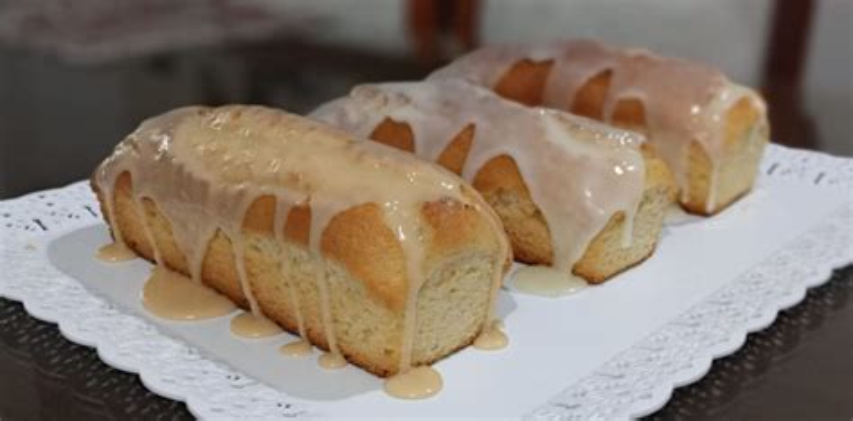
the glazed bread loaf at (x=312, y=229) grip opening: 78 mm
